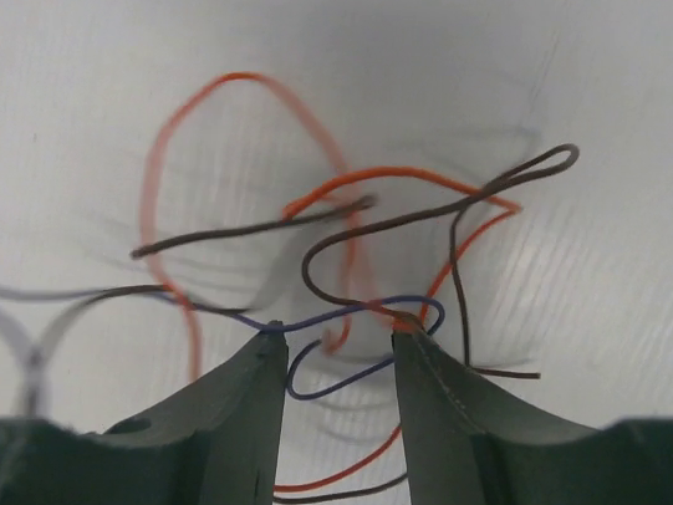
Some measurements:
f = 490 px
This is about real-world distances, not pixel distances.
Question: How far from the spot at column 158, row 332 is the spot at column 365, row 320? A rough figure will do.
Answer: 8cm.

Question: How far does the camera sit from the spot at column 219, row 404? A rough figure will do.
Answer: 8cm.

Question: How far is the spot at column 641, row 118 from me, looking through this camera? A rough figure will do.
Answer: 14cm.

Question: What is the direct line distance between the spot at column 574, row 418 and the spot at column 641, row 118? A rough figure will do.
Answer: 9cm.

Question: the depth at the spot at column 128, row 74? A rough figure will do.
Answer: 16cm.

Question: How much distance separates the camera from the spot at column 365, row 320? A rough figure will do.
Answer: 16cm.

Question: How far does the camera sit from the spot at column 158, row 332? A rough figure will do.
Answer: 18cm.

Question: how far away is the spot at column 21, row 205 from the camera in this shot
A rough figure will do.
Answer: 18cm.

